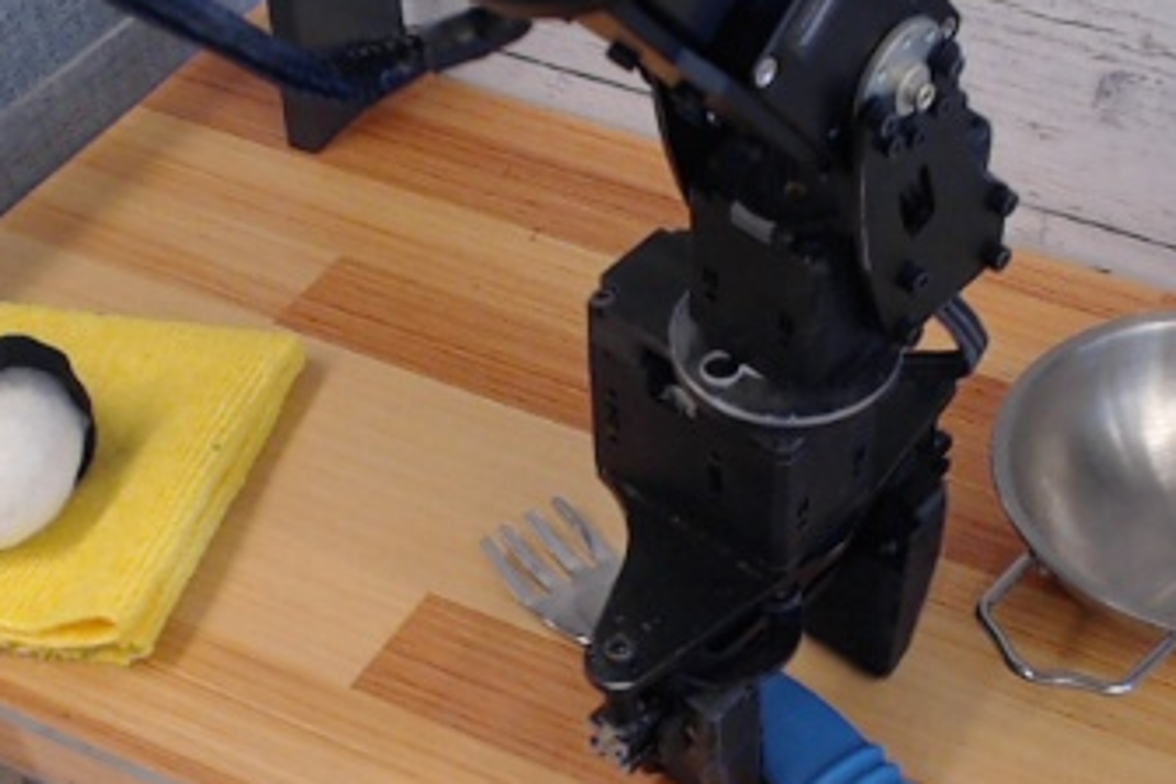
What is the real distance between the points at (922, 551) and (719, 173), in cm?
11.3
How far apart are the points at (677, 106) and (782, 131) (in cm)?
2.9
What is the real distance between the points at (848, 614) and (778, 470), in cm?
8.9
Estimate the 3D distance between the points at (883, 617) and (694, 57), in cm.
19.1
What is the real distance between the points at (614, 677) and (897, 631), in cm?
8.8
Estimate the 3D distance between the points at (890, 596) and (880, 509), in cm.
2.1
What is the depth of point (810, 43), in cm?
28.1
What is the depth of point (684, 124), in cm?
33.9
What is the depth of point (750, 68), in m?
0.275
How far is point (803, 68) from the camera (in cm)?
28.2
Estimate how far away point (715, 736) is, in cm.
38.9
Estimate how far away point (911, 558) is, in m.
0.423
